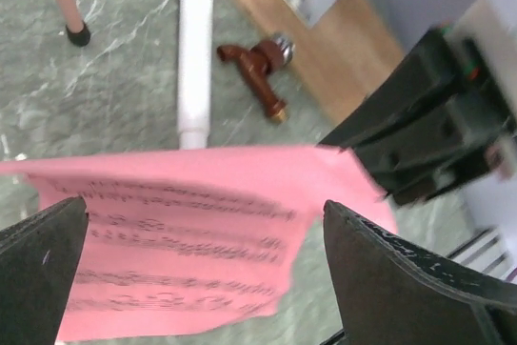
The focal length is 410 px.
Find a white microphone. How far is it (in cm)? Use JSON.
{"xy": [196, 43], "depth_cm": 40.7}
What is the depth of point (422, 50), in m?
0.19
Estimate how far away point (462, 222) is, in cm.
62.6
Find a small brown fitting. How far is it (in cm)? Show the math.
Pixel: (256, 71)
Opposite edges: (248, 85), (293, 49)
Size in the image = sqrt((293 - 248)**2 + (85 - 49)**2) = 58 px
Real size ~ 6.8 cm
Depth = focal length * real size / size in the image = 410 * 6.8 / 58 = 48.1 cm
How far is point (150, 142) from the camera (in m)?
0.39
